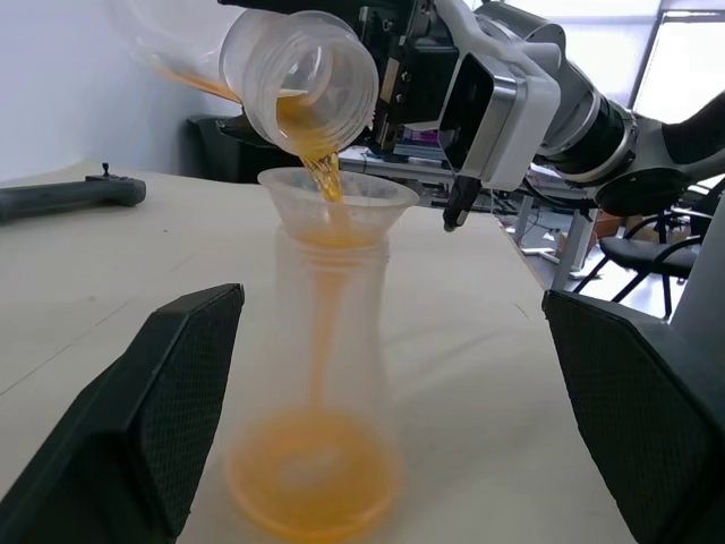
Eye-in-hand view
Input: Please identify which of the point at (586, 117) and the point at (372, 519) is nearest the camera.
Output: The point at (372, 519) is nearer the lens.
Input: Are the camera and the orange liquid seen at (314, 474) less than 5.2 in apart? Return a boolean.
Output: False
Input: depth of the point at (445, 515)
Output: About 8.0 in.
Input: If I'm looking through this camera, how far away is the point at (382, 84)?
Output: Somewhere near 7.5 in.
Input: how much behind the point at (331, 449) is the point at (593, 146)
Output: Something like 3.1 in.
